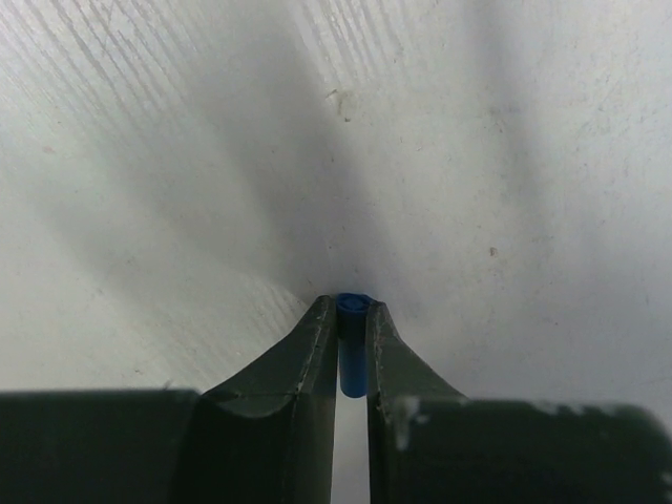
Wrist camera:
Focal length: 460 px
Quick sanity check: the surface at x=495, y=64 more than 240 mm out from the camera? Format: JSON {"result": false}
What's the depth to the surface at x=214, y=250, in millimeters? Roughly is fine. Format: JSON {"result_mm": 134}
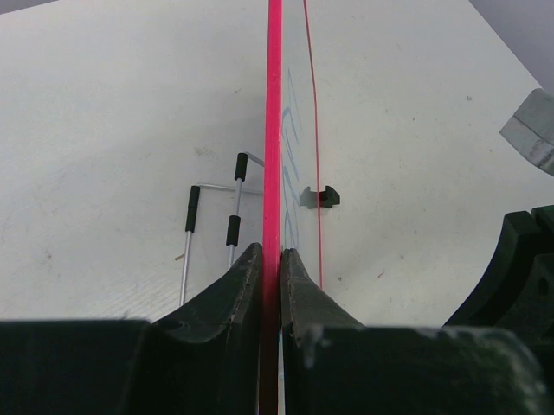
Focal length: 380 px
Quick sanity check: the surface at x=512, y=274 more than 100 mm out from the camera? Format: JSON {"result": true}
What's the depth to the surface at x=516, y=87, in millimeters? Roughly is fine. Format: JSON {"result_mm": 658}
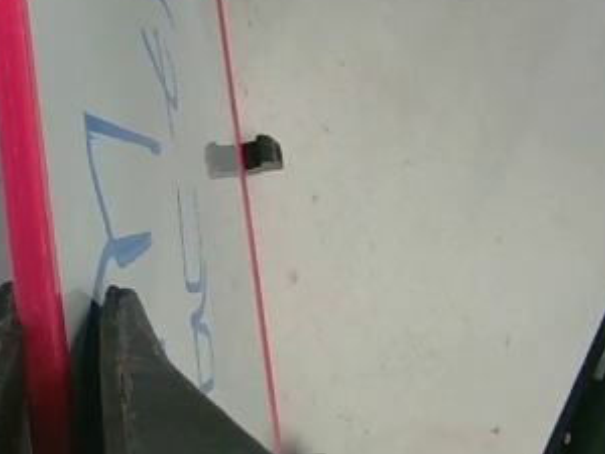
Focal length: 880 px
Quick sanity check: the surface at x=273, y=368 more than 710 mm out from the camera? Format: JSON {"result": false}
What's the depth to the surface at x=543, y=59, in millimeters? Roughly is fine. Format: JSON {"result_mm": 578}
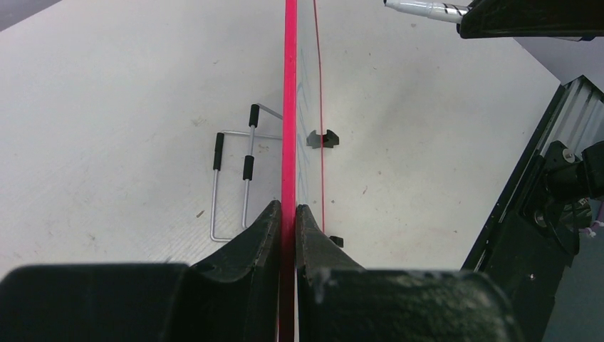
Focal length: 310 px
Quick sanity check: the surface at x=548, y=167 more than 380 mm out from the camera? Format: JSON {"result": true}
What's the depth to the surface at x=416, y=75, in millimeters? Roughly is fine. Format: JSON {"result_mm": 563}
